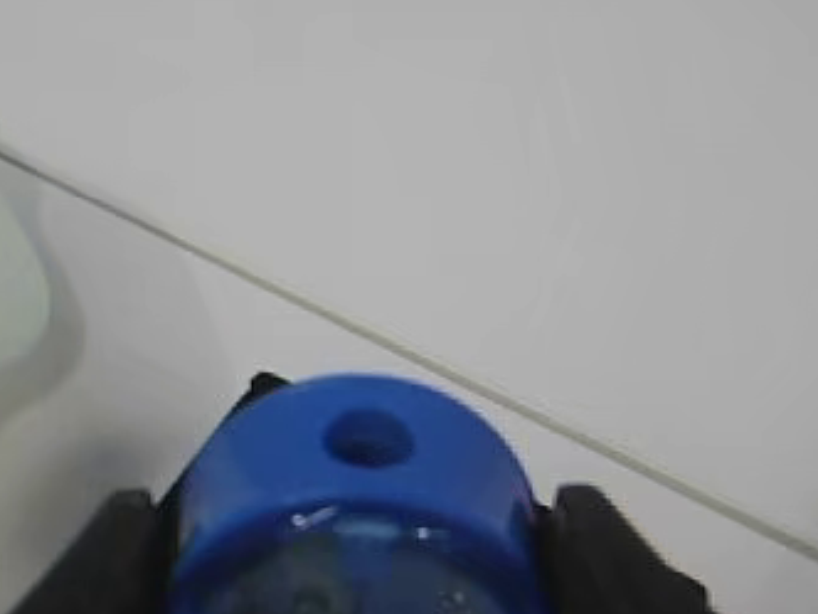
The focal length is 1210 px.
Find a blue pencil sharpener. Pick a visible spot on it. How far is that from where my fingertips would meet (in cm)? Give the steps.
Where the fingertips would meet: at (345, 522), depth ~ 12.1 cm
Blue pencil sharpener: at (360, 612), depth ~ 10.4 cm
Forward = object depth - fingertip depth = 10.4 - 12.1 = -1.7 cm
Right of the fingertips ~ 0.2 cm
Down from the fingertips ~ 0.4 cm
Straight-line distance = sqrt(forward**2 + right**2 + down**2) = sqrt((-1.7)**2 + 0.2**2 + 0.4**2) = 1.8 cm
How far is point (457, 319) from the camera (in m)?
0.344
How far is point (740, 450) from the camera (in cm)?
32.0
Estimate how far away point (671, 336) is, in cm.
34.6
